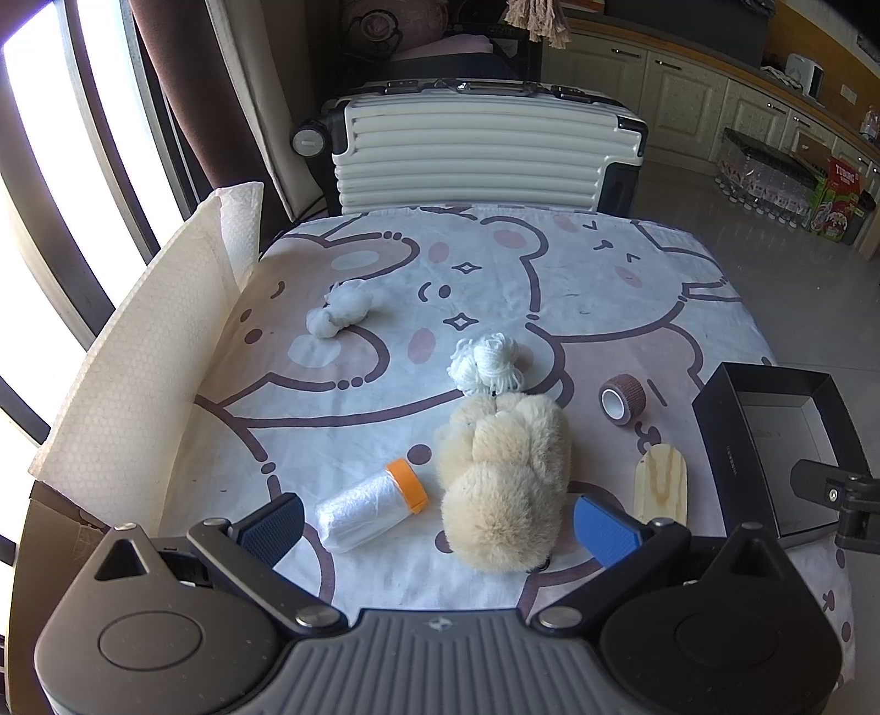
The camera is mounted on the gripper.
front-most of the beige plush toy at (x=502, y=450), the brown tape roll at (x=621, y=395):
beige plush toy
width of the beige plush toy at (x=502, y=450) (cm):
9.3
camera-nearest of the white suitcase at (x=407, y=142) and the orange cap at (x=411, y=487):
orange cap
